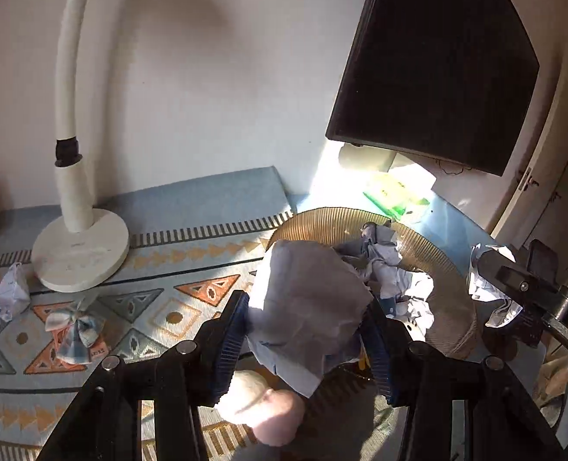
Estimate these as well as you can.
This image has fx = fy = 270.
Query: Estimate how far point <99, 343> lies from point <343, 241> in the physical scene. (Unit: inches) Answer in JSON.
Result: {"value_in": 13.3}
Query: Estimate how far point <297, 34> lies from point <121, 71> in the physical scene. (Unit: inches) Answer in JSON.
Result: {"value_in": 10.6}
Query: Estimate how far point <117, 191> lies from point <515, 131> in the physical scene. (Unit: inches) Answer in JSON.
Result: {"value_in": 48.1}
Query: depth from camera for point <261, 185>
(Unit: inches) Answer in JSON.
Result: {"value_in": 18.2}
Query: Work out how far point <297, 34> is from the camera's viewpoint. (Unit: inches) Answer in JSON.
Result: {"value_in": 13.2}
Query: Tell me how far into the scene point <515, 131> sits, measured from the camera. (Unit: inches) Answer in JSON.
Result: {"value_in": 26.3}
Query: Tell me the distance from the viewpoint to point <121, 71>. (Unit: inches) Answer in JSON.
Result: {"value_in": 10.4}
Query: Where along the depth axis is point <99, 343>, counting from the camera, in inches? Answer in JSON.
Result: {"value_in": 7.5}
